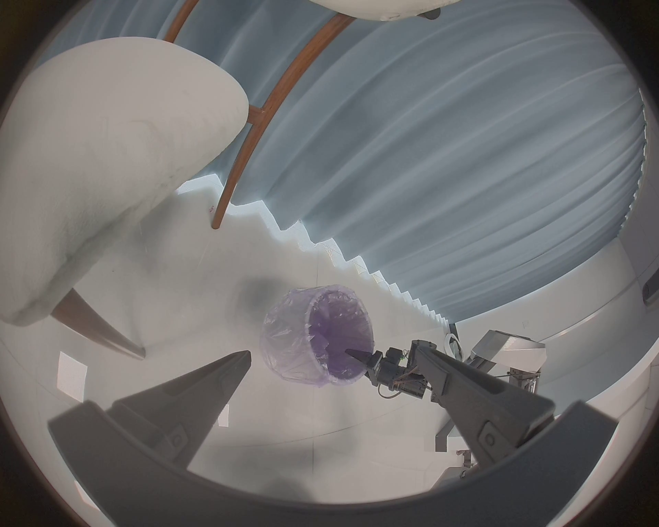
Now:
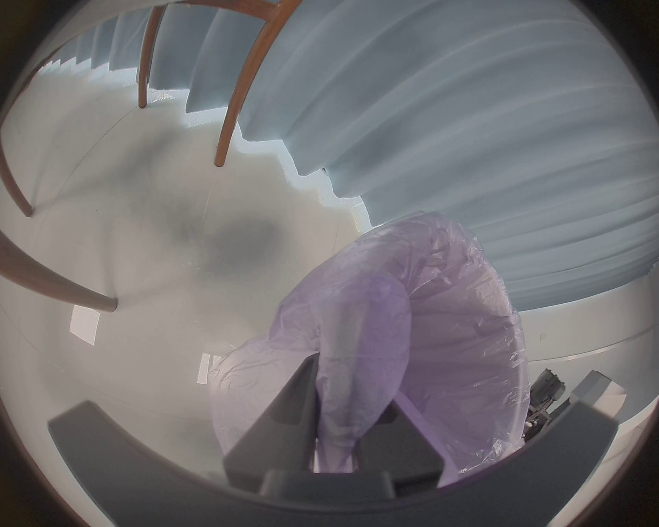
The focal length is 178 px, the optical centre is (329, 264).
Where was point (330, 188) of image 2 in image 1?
[306, 236]
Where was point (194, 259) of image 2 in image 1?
[207, 309]
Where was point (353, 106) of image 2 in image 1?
[319, 173]
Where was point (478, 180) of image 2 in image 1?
[425, 211]
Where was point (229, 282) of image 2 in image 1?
[237, 325]
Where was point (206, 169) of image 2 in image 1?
[205, 231]
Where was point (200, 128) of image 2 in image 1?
[192, 194]
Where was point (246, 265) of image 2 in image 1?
[249, 309]
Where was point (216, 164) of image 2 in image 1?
[213, 227]
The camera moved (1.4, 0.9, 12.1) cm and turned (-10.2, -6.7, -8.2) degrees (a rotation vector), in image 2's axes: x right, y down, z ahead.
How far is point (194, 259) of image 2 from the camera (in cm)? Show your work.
Match in image 1: (207, 309)
Lens distortion: too large to triangulate
Estimated depth ≈ 33.6 cm
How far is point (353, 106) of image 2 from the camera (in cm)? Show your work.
Match in image 1: (319, 173)
Lens distortion: too large to triangulate
Estimated depth ≈ 33.1 cm
